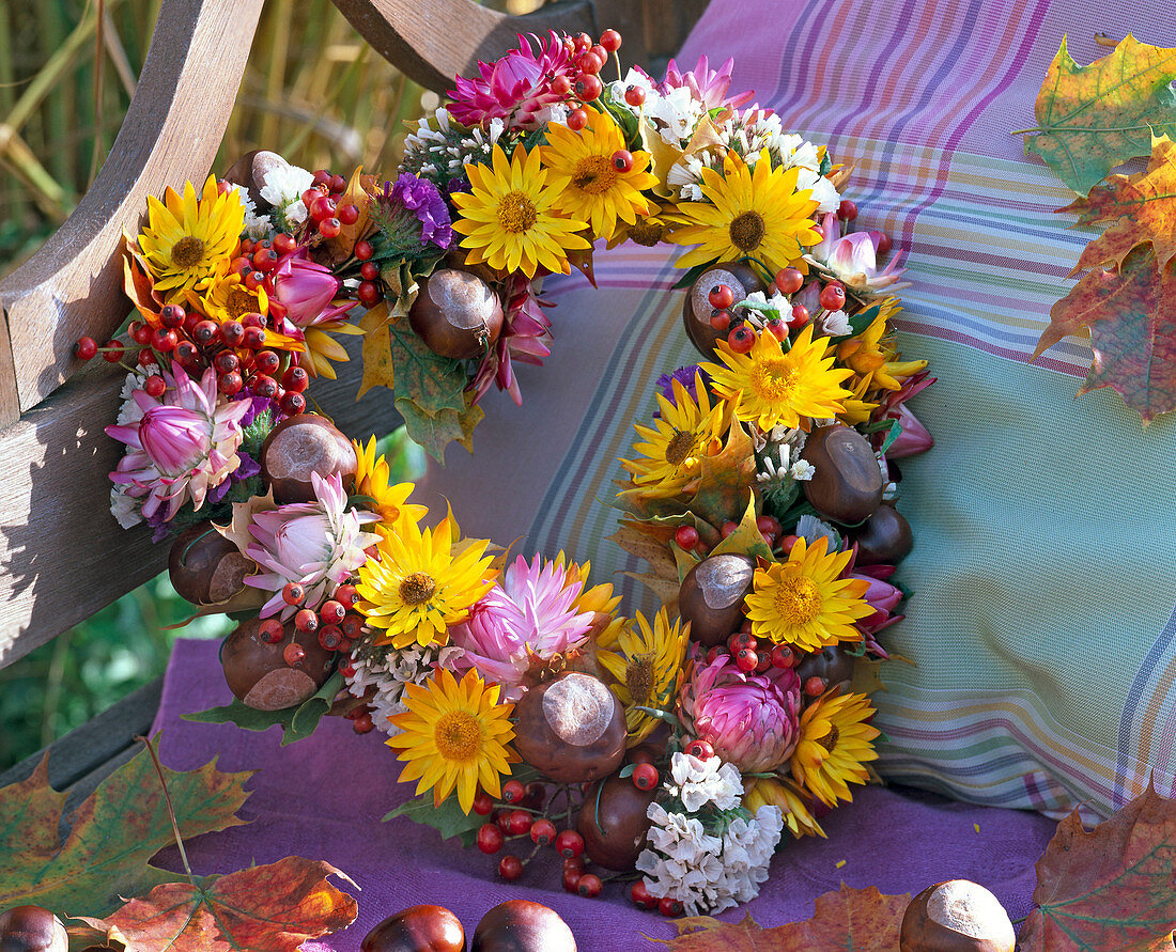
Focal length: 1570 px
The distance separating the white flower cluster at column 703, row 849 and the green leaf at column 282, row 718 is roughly 146mm.
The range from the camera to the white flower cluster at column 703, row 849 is 488mm.
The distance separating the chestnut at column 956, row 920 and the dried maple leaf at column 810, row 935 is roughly 48mm.
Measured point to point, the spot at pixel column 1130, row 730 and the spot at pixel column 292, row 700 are 270mm apart.
